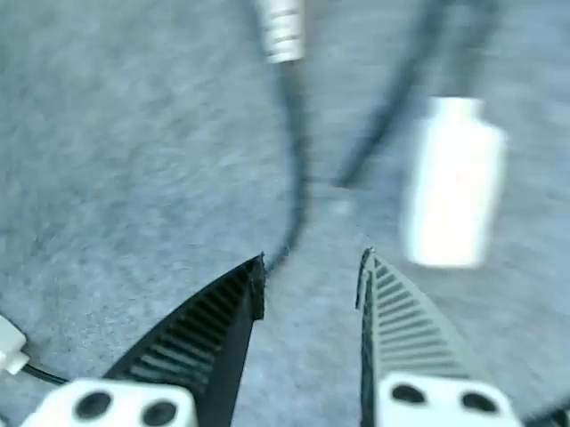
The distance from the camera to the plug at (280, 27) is 0.140m.
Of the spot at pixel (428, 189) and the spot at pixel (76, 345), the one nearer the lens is the spot at pixel (428, 189).
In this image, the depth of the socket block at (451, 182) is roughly 0.151m.
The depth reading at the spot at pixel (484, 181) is 0.150m.
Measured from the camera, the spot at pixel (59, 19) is 0.148m away.
